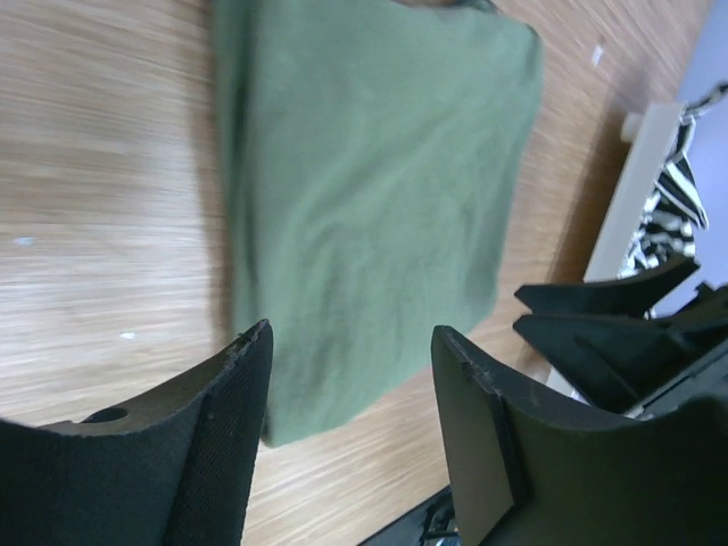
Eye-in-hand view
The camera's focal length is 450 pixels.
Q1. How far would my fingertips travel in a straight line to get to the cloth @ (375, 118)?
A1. About 110 mm.

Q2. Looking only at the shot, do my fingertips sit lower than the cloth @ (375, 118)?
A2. Yes.

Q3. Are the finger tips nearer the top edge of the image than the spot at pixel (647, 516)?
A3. Yes.

